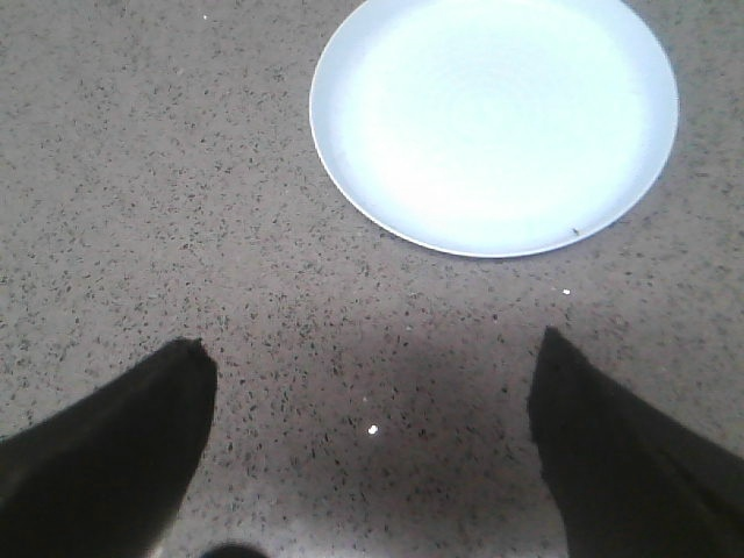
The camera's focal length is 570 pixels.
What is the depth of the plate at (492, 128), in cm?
28.1
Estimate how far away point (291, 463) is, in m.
0.250
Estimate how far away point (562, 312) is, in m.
0.264
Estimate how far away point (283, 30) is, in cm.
35.4
